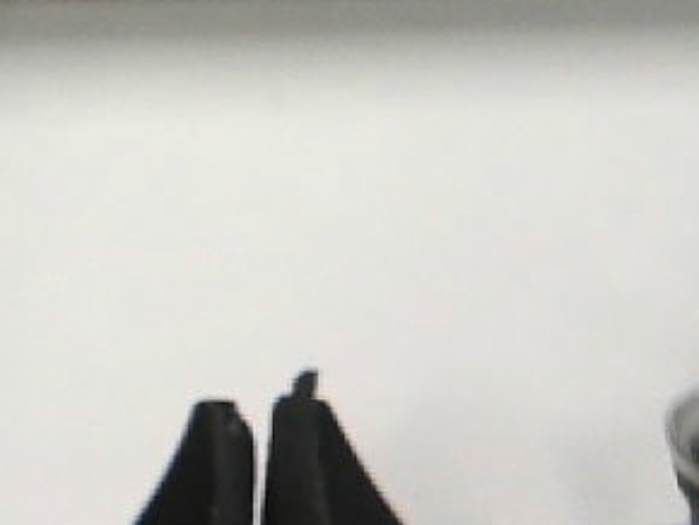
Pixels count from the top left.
**Question:** Measure the straight-line distance from the surface at <143, 169> to the surface at <25, 242>. No need to be exact.
**Answer:** 62 millimetres

**Question:** By how much does the camera's distance to the surface at <606, 497> exceed its distance to the surface at <143, 169>? No need to be exact.
**Answer:** 99 millimetres

**Question:** What's the straight distance from the surface at <15, 396> over to the surface at <18, 164>? No need to be exact.
**Answer:** 108 millimetres

**Question:** What's the straight distance from the surface at <131, 140> over to the surface at <606, 497>? No need to be exact.
**Answer:** 304 millimetres

**Question:** From this vantage point, how far off is the surface at <131, 140>? No need to be exact.
**Answer:** 527 millimetres

**Question:** What's the distance to the surface at <128, 140> from the camera position? No need to be exact.
**Answer:** 527 millimetres

